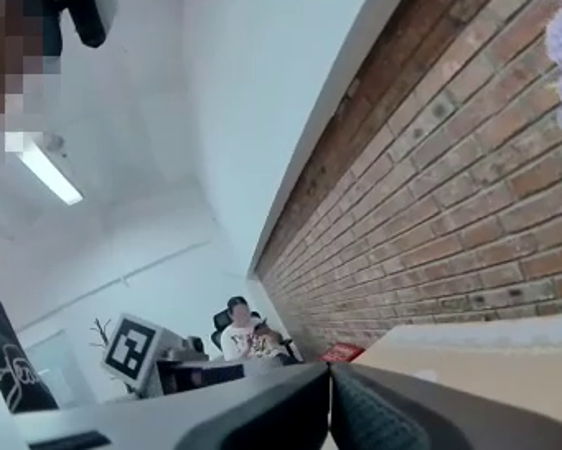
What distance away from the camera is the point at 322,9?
497 millimetres

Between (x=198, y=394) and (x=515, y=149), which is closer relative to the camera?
(x=198, y=394)

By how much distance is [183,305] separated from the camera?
122.98 inches

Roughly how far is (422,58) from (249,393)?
67.1cm

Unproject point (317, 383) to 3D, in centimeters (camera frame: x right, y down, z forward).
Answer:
(1.3, 6.5, 9.1)

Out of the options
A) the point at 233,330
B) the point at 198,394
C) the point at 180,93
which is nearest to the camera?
the point at 198,394

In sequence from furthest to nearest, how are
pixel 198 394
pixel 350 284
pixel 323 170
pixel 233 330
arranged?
pixel 233 330 → pixel 350 284 → pixel 323 170 → pixel 198 394

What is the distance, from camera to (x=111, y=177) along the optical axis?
295.9 cm

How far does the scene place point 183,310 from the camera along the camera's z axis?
309.7cm

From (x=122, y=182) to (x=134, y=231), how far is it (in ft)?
2.266

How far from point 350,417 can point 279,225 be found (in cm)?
167.8

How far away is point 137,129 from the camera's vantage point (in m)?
2.527

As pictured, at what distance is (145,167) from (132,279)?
57.35 inches

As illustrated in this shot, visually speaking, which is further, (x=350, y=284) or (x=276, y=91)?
(x=350, y=284)

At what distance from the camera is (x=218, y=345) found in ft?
7.171

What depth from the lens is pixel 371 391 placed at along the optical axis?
0.073m

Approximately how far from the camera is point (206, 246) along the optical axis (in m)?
3.478

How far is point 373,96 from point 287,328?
2843 millimetres

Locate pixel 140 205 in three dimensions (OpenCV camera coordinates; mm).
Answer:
(-2054, -301, 3538)

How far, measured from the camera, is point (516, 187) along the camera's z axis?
36.6 cm

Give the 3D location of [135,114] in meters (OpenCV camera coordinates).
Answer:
(-1.496, -1.115, 2.351)

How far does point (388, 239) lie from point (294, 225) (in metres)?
0.776

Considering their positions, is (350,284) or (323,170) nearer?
(323,170)
